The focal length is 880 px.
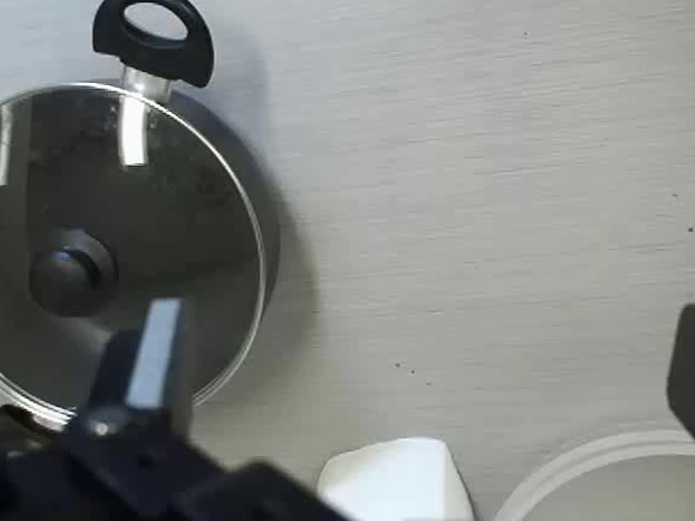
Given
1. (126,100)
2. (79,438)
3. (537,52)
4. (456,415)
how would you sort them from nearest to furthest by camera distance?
(79,438) < (126,100) < (537,52) < (456,415)

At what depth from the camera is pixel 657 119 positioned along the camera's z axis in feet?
2.028

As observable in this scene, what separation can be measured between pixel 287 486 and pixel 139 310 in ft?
1.663

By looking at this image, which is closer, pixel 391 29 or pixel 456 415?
pixel 391 29

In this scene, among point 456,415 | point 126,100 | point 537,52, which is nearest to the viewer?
point 126,100

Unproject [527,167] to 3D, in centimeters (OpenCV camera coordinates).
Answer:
(12.7, -6.6, 63.9)

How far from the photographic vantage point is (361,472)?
0.697 metres

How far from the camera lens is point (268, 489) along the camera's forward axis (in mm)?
95

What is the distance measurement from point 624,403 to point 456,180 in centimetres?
21.1

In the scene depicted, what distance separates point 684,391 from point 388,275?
513mm

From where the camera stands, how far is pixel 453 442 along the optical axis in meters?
0.711

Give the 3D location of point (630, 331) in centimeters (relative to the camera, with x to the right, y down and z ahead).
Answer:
(20.4, 5.2, 66.5)

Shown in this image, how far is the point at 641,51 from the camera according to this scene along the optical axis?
60.6 cm

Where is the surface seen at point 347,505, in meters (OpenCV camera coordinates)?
(-0.001, 0.183, 0.664)

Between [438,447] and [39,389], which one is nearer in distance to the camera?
[39,389]

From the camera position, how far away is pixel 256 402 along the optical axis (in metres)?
0.727

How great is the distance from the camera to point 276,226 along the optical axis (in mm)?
655

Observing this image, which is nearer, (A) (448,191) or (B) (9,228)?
(B) (9,228)

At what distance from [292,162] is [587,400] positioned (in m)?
0.285

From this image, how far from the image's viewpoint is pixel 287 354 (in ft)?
2.332

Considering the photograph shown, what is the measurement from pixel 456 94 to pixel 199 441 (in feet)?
1.176

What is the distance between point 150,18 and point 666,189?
0.374 metres

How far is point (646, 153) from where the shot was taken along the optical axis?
0.626 meters
